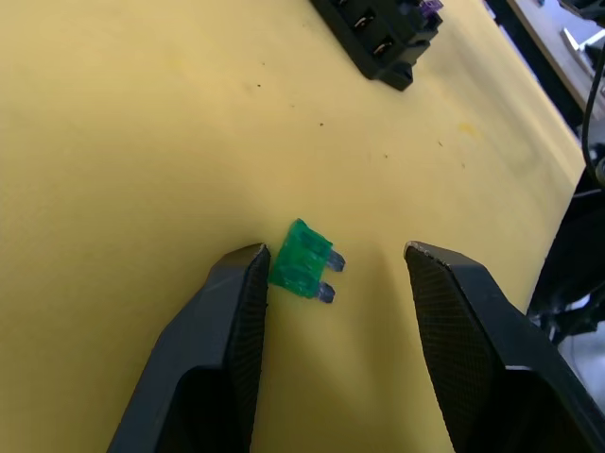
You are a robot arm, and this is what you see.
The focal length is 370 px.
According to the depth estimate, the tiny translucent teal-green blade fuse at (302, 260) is 10.1cm from the camera.
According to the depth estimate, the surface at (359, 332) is 10.6cm from the camera.
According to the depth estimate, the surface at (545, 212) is 25.6cm from the camera.
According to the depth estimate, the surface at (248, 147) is 11.4cm from the camera.
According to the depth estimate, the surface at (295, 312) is 9.7cm from the camera.
